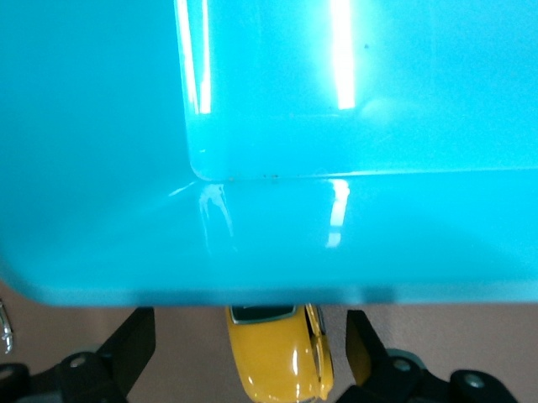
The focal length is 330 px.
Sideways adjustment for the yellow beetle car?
0.5 inches to the right.
